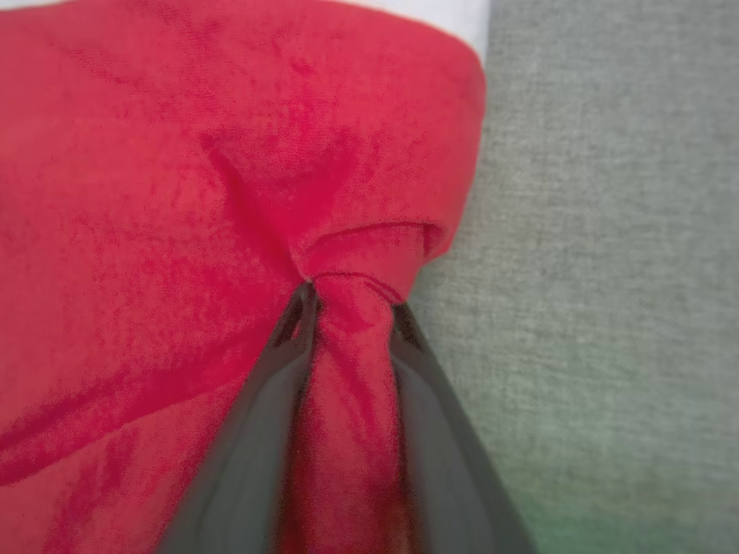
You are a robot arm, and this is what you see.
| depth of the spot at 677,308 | 8.6 cm |
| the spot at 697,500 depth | 8.1 cm |
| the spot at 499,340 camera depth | 9.0 cm |
